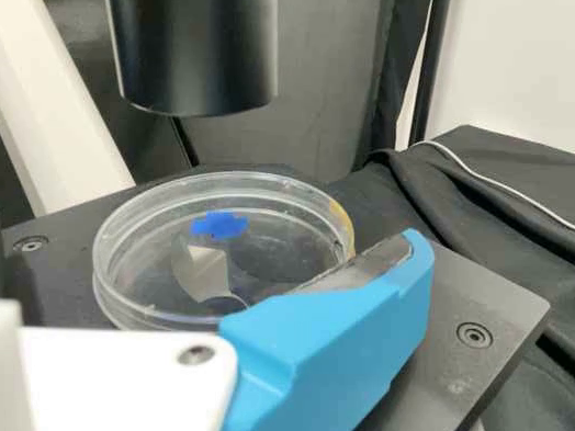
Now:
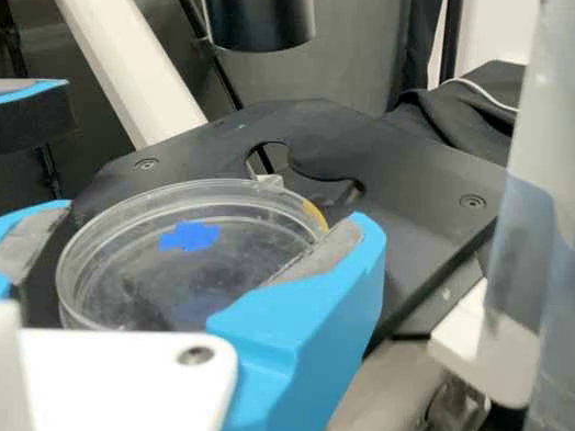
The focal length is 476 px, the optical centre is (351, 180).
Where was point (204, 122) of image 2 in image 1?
[131, 185]
